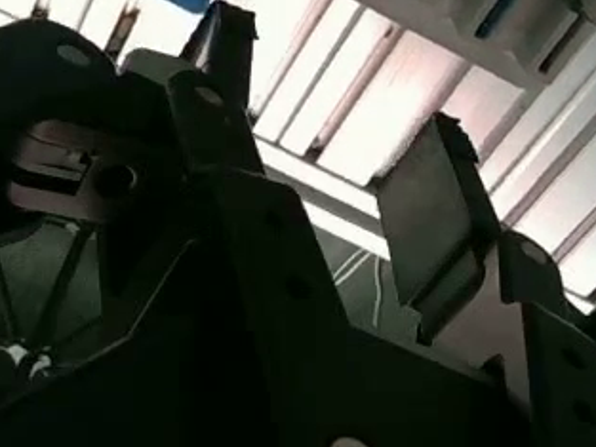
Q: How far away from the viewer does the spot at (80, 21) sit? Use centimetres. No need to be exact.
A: The z-distance from the camera to the spot at (80, 21) is 37 cm.
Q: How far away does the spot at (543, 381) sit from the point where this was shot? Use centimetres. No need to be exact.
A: The distance between the lens and the spot at (543, 381) is 9 cm.
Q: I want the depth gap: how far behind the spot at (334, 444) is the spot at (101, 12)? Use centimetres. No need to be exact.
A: The offset in depth of the spot at (101, 12) relative to the spot at (334, 444) is 30 cm.
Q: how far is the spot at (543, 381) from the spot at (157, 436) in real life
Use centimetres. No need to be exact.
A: The spot at (543, 381) lies at a distance from the spot at (157, 436) of about 5 cm.
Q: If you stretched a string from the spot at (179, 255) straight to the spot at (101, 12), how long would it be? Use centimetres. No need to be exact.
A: The spot at (101, 12) lies at a distance from the spot at (179, 255) of about 31 cm.
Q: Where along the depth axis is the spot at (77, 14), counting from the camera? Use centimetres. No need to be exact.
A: The spot at (77, 14) is at a depth of 37 cm.
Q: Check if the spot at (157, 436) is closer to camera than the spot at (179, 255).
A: Yes
